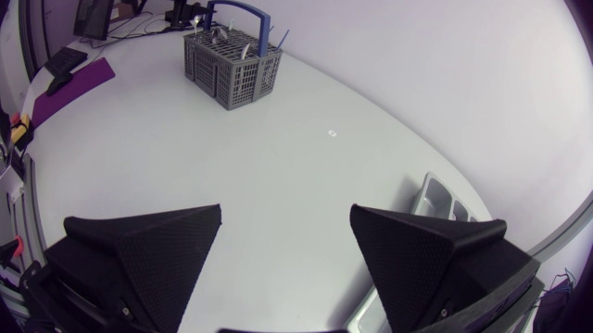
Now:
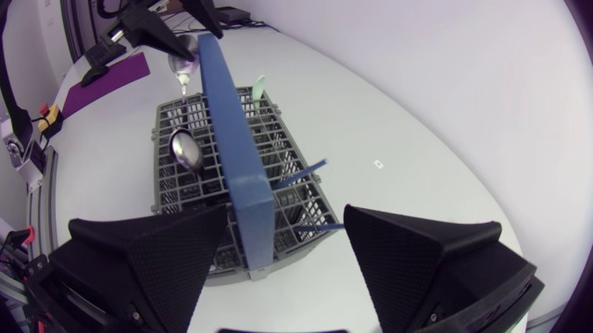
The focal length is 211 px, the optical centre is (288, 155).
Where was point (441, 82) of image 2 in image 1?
[383, 62]
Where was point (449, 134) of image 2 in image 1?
[395, 107]
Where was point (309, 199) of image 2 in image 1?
moved
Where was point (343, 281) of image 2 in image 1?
[321, 229]
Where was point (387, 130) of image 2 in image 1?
[337, 107]
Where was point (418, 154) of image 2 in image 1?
[367, 124]
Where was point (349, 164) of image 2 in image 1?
[307, 135]
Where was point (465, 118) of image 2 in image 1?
[408, 91]
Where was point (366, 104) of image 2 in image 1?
[316, 87]
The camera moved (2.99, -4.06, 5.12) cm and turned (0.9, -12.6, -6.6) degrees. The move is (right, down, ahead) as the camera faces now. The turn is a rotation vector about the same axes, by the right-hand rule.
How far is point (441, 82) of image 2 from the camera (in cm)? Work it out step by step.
Match in image 1: (383, 62)
Lens distortion: too large to triangulate
Estimated depth ~ 42.4 cm
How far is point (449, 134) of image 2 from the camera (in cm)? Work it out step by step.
Match in image 1: (395, 107)
Lens distortion: too large to triangulate
Estimated depth ~ 46.2 cm
